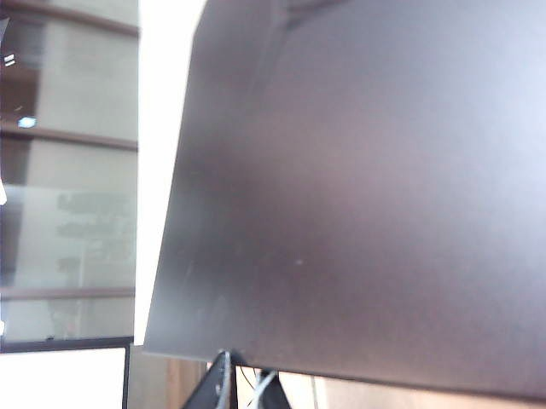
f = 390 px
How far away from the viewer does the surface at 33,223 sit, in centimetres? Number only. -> 201.9
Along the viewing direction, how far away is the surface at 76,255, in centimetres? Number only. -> 206.6
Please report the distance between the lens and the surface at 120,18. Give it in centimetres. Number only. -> 252.7
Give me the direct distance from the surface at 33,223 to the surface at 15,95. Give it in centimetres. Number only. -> 73.0
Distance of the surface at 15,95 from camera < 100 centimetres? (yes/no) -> No.
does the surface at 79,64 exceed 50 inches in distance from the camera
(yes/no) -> Yes.
